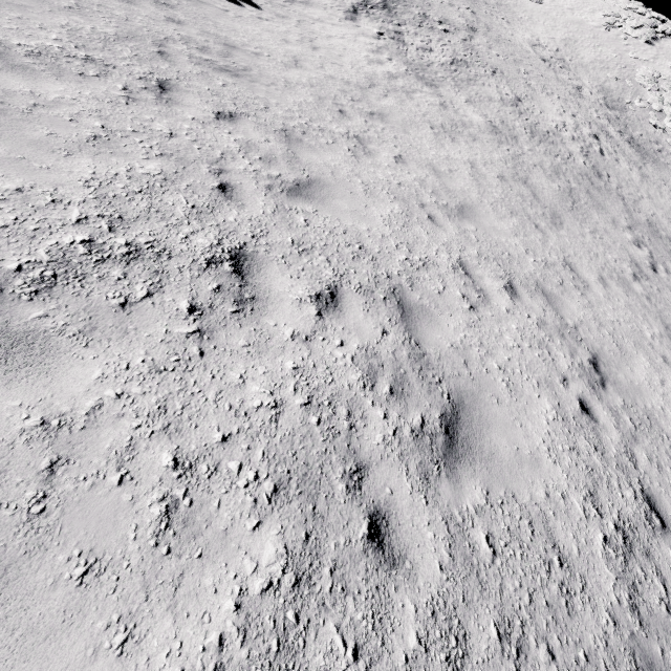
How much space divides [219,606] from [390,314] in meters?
3.26

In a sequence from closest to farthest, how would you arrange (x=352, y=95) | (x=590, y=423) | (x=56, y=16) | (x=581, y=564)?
(x=581, y=564) < (x=590, y=423) < (x=56, y=16) < (x=352, y=95)

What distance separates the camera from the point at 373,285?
4.46 metres

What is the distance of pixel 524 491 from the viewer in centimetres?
345

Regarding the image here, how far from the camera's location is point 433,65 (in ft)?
49.2

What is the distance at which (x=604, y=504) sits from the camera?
3.86 m

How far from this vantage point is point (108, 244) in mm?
3006

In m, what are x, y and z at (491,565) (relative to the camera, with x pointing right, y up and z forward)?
(1.28, -1.89, 2.76)

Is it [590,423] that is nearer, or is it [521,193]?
[590,423]

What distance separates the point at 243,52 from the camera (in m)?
8.31

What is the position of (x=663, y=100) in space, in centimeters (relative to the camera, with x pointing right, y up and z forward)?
(2768, 1988, 2834)

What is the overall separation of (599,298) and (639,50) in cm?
4278

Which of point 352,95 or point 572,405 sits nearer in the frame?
point 572,405

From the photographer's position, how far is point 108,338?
8.17 feet

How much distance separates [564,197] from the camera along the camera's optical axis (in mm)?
11414

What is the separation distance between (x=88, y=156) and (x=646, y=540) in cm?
750

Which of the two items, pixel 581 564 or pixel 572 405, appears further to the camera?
pixel 572 405

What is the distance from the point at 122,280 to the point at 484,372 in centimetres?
420

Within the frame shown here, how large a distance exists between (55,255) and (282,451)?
242 centimetres

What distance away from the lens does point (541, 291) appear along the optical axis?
22.3 ft

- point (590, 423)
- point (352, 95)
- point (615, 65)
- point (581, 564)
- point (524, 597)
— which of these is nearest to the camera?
point (524, 597)

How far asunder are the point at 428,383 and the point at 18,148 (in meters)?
4.77

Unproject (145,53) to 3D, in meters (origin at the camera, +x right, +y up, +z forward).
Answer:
(-3.36, 4.97, 5.93)
